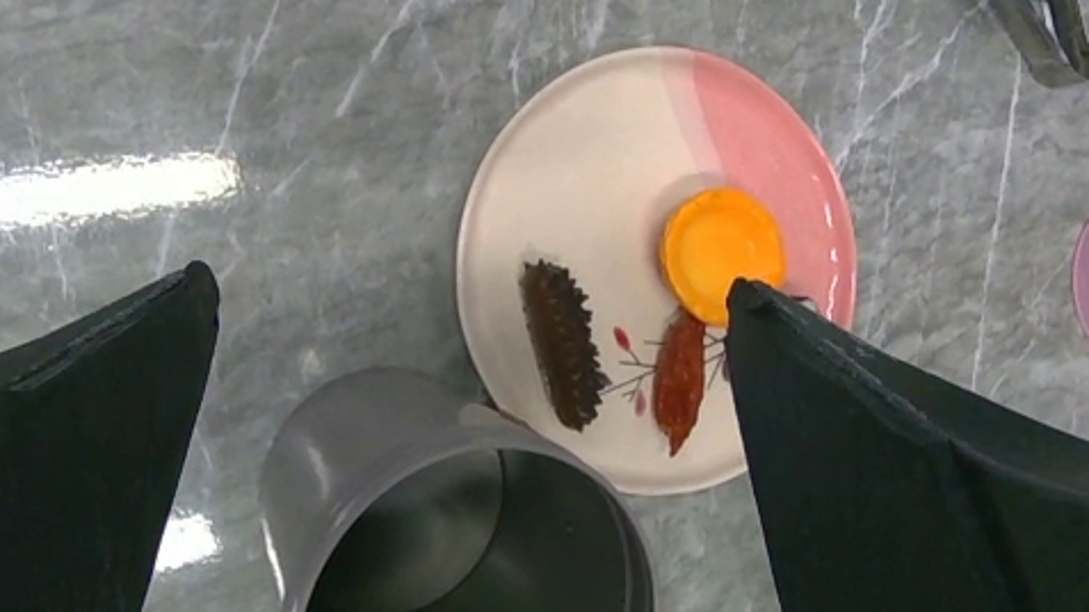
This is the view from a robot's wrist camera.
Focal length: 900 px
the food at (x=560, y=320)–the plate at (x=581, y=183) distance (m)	0.067
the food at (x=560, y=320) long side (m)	0.073
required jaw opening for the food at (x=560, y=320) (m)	0.025
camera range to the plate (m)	0.417
